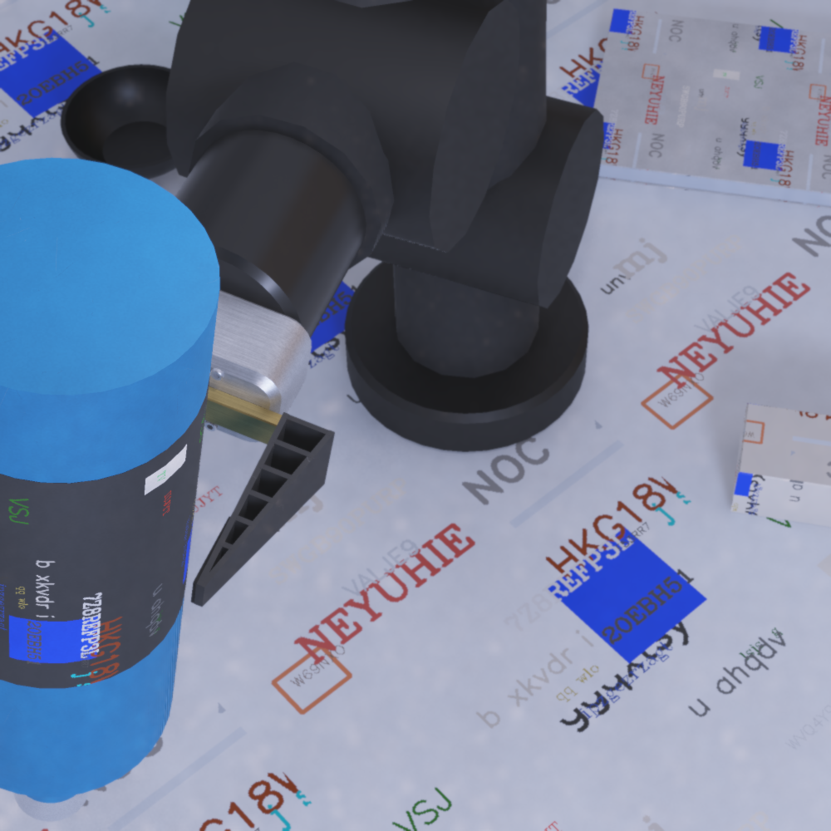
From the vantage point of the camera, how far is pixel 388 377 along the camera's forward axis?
1.117 metres

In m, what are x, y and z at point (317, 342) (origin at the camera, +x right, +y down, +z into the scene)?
(-0.059, -0.044, 1.179)

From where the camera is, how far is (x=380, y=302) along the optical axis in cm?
115.1

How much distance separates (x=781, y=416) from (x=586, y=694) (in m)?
0.194

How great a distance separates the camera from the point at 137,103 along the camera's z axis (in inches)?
50.71

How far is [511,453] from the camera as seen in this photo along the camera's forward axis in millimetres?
1127

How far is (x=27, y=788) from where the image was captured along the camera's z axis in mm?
695

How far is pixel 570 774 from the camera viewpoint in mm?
1004

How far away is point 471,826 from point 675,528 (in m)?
0.213

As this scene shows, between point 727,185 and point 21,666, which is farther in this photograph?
point 727,185

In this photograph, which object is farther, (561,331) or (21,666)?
(561,331)

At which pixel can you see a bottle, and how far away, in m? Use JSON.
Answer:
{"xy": [95, 467], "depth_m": 0.548}

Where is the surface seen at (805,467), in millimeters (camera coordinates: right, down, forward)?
(213, 28, 1071)

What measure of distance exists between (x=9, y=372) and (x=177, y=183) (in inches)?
29.62

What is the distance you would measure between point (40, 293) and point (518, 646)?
557 millimetres

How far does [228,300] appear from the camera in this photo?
2.386ft

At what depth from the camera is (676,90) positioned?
1283 mm

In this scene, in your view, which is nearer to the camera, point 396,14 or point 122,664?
point 122,664
